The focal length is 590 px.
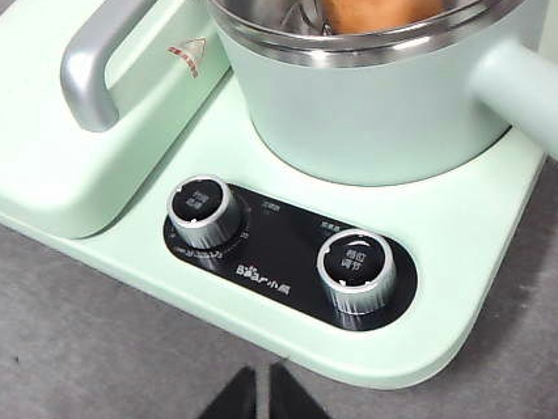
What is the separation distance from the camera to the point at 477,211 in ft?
0.919

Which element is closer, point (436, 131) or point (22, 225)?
point (436, 131)

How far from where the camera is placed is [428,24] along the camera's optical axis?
0.224 meters

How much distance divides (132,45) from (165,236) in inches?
4.60

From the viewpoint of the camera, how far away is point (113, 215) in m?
0.317

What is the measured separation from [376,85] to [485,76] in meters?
0.044

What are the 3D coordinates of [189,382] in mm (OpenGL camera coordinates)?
(-49, -96, -319)

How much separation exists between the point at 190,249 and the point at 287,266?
0.053 m

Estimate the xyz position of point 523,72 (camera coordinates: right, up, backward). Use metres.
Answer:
(0.094, 0.053, -0.237)

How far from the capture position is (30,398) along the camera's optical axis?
0.334 m

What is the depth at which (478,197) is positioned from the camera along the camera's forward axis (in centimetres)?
28.4

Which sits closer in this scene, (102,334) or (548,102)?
(548,102)

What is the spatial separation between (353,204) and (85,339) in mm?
181

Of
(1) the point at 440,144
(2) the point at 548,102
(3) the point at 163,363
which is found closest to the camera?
(2) the point at 548,102

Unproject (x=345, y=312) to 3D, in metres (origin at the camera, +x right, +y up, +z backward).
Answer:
(0.029, -0.046, -0.261)

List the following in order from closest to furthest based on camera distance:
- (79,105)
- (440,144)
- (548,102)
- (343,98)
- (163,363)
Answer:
(548,102) < (343,98) < (440,144) < (79,105) < (163,363)

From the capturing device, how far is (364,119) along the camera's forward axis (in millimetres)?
260

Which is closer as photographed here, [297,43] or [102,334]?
[297,43]

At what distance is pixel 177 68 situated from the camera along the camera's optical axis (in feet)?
1.105

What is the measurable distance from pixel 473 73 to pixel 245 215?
127 mm

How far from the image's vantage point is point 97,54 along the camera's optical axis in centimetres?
29.8

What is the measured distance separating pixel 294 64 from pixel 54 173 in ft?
0.473

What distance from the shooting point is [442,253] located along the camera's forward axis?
0.271m
